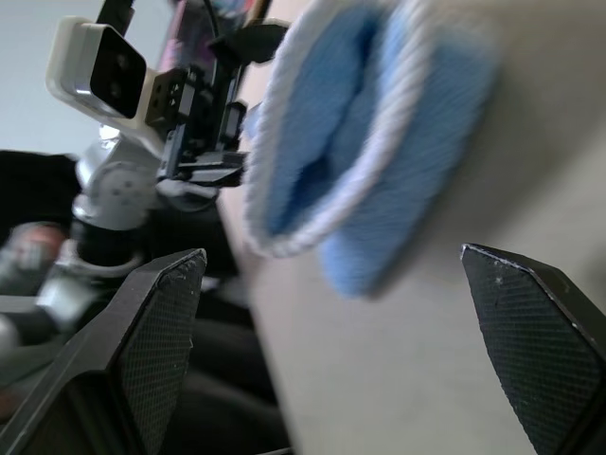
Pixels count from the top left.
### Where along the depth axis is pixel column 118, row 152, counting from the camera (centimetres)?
28.1 cm.

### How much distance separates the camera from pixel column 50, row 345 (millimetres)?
It's roughly 327 mm from the lens.

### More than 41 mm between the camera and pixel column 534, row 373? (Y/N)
Y

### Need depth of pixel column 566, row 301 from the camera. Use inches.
I'd say 2.5 in.

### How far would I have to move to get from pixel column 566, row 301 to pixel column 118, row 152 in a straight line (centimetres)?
approx 29.1 cm

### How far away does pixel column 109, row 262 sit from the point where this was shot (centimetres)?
That's 34.0 cm.

